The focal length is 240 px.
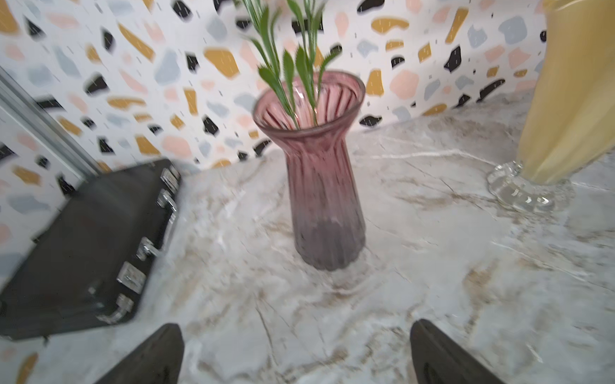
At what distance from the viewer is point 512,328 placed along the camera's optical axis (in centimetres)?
25.4

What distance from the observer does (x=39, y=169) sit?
427 mm

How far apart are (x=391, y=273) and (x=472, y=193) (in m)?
0.178

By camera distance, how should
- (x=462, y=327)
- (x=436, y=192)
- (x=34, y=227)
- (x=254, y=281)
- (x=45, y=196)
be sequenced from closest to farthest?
(x=462, y=327)
(x=254, y=281)
(x=436, y=192)
(x=34, y=227)
(x=45, y=196)

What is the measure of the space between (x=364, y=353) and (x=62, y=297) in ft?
1.301

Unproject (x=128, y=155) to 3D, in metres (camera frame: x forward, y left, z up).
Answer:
(0.481, 0.377, 0.072)

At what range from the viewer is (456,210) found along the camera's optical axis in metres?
0.354

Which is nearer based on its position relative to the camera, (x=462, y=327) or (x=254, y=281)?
(x=462, y=327)

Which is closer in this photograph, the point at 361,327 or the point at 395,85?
the point at 361,327

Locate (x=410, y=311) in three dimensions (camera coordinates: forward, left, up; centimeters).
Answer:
(28.0, -11.8, -13.1)

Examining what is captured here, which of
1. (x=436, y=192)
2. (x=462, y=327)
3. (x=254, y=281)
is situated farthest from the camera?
(x=436, y=192)

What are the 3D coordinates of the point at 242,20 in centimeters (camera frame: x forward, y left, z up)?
(37.7, 10.4, 25.3)

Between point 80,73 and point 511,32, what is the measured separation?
751 mm

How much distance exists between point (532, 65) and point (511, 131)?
7.24 inches

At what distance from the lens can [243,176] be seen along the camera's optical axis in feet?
1.618

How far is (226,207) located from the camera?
1.450 ft

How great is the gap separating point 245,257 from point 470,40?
1.775ft

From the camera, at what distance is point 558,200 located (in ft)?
1.059

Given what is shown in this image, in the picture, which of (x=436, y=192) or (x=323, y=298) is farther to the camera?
(x=436, y=192)

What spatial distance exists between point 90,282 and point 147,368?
347 millimetres

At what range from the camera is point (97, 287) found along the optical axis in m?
0.295

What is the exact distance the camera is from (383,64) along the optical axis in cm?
46.3

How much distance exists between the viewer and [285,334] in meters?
0.285
